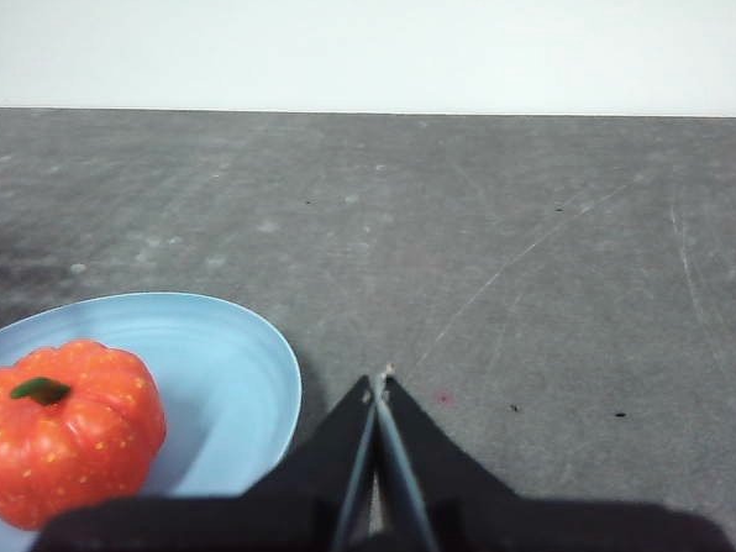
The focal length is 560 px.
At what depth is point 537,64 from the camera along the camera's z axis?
2.288ft

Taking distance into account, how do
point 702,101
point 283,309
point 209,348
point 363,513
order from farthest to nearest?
1. point 702,101
2. point 283,309
3. point 209,348
4. point 363,513

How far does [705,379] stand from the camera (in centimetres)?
30.3

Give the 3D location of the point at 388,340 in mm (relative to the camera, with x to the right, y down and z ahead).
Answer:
(13, 40, 341)

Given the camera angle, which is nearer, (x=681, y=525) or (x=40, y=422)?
(x=681, y=525)

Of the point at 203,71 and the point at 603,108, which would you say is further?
the point at 203,71

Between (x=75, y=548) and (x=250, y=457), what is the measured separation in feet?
0.737

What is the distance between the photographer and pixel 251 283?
1.316 feet

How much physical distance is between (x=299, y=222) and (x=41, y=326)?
21.4 cm

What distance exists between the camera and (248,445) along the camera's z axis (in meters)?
0.273

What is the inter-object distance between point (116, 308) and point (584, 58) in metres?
0.612

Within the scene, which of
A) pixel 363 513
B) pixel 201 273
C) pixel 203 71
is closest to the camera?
pixel 363 513

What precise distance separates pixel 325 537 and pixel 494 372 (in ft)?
0.855

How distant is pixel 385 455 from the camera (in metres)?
0.103

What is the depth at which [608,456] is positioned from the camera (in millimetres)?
263

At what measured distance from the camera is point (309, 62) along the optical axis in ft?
2.417

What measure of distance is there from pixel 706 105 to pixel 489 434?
62.3 centimetres

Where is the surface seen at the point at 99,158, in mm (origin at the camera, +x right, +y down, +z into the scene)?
(-296, -130, 624)

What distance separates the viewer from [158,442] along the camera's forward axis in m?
0.251

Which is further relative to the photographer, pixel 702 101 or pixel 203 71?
pixel 203 71

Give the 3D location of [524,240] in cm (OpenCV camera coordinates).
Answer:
(12.4, -2.9, 44.2)

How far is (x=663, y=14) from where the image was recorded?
0.647 meters

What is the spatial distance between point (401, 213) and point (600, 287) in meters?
0.181
